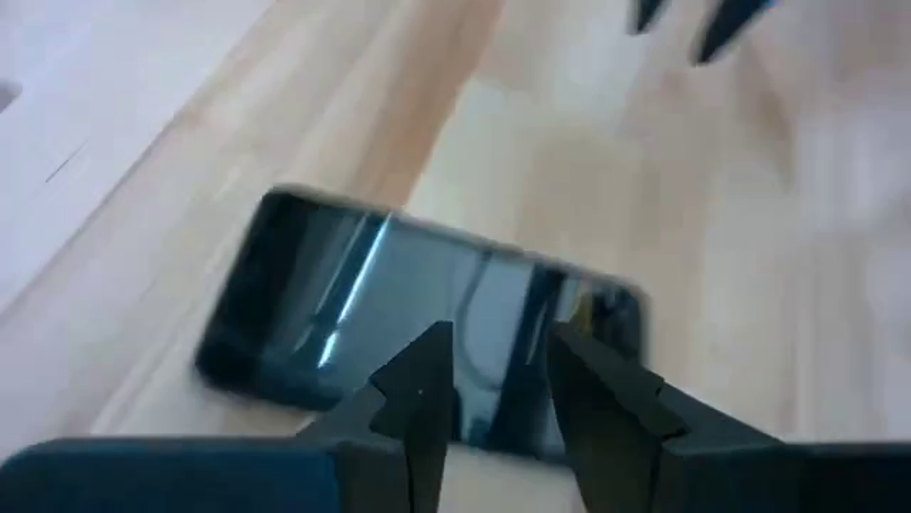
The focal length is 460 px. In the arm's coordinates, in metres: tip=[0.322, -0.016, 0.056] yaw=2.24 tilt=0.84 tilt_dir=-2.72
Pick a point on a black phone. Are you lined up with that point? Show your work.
Black phone: pixel (349, 277)
Where the gripper would land, going straight down: (444, 388)
Error right in the picture ≈ -0.037 m
Error up in the picture ≈ 0.034 m
Picture right, in the arm's axes = (cos(yaw), sin(yaw)) = (cos(2.24), sin(2.24)) = (-0.620, 0.784)
Picture up, in the arm's axes = (-sin(yaw), cos(yaw)) = (-0.784, -0.620)
Move = error right × picture right + error up × picture up = -0.037 × (-0.620, 0.784) + 0.034 × (-0.784, -0.620) = (-0.004, -0.050) m
Goal = tip + move = (0.322, -0.016) + (-0.004, -0.050) = (0.318, -0.066) m
Length of the move = √((-0.004)² + (-0.050)²) = 0.050 m
Lined up (within 0.02 m)? 0.050 ≥ 0.02, so no
